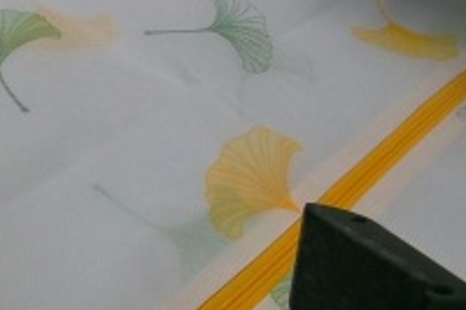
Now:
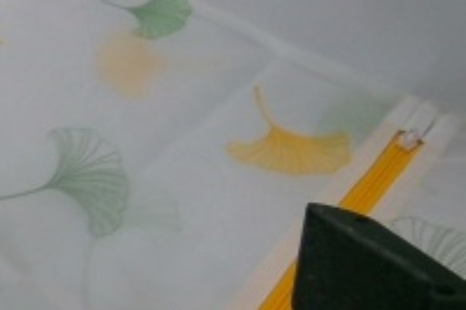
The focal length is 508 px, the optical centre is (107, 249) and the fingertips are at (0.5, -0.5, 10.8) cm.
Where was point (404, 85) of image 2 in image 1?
out of view
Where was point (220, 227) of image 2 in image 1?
[348, 83]
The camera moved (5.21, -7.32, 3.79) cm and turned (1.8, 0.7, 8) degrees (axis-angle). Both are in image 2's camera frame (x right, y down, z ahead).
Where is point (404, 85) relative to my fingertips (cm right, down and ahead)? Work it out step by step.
Same point in image 1: out of view, so can't triangulate
Estimated depth ~ 24.9 cm
Right of the camera ~ 14.7 cm
Down from the camera ~ -8.1 cm
From the fingertips = (right, down, depth) - fingertips = (14.7, -8.1, 24.9) - (0.5, -0.5, 10.8) = (14.2, -7.6, 14.1) cm
Would closing now pinch that exact spot? no
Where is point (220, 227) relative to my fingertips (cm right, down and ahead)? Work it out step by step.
Same point in image 1: (348, 83)
Lens distortion: small
With the camera's turn undone = (348, 83) rotated by (-1.8, -0.7, -8) degrees = (314, 70)
Parallax in y = 70 - 227 = -157 px
Pixels from centre = 70 - 249 = -179 px
Depth = (focal length * move down - pixels from centre * move ahead) / parallax = (508 * (-7.32) - (-179) * 3.79) / (-157) = (-3718.56 - (-678.41)) / (-157) = -3040.15 / (-157) = 19.4 cm
Right of the camera = (x - centre x) * depth / focal length = (220 - 107) * 19.4 / 508 = 4.3 cm
Down from the camera = (y - centre y) * depth / focal length = (227 - 249) * 19.4 / 508 = -0.8 cm
From the fingertips = (right, down, depth) - fingertips = (4.3, -0.8, 19.4) - (0.5, -0.5, 10.8) = (3.8, -0.3, 8.6) cm
Would closing now pinch that exact spot? no
